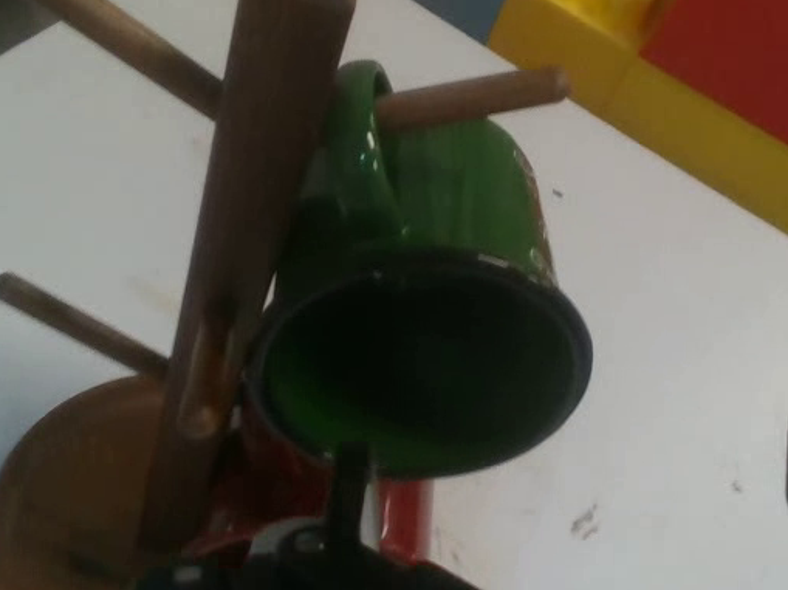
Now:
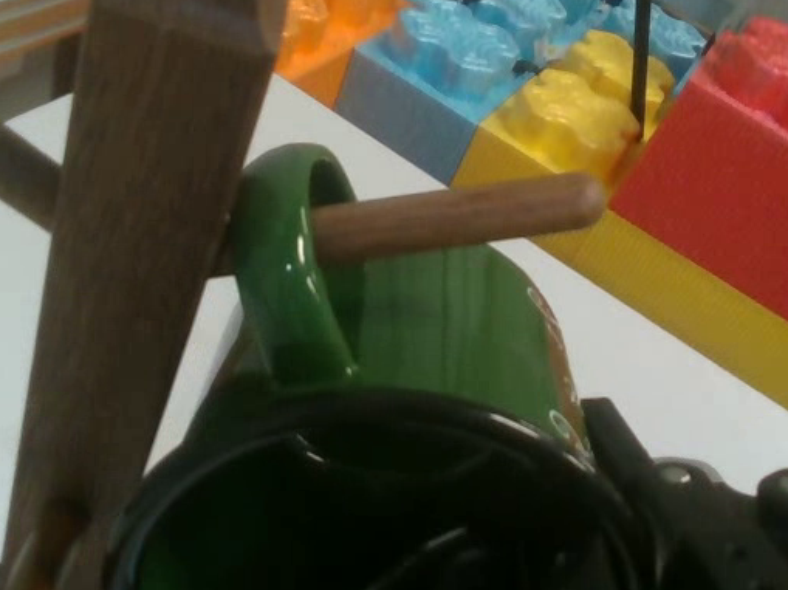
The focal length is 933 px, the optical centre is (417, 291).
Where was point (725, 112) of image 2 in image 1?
out of view
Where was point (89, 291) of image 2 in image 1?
[239, 159]
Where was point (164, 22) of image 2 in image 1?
out of view
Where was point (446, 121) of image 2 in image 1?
out of view
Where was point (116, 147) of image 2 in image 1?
[259, 69]
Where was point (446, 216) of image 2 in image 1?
[465, 101]
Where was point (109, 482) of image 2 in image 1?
[248, 287]
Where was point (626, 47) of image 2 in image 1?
out of view
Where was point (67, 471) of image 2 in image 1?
[222, 280]
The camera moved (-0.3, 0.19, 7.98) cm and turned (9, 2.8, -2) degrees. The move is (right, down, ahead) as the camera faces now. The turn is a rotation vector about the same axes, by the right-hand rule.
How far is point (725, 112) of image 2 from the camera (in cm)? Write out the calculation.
Same point in image 1: out of view, so can't triangulate
Depth ≈ 80.3 cm
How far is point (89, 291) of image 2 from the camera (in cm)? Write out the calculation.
Same point in image 1: (239, 159)
Lens distortion: small
With the camera's turn undone = (239, 159) rotated by (-9, -2.8, 2) degrees = (195, 299)
Shift in x = 195 - 89 = 106 px
Pixels from centre = 195 - 417 = -222 px
Depth = (focal length * move right - pixels from centre * move ahead) / shift = (933 * (-0.3) - (-222) * 7.98) / 106 = (-279.9 - (-1771.56)) / 106 = 1491.66 / 106 = 14.1 cm
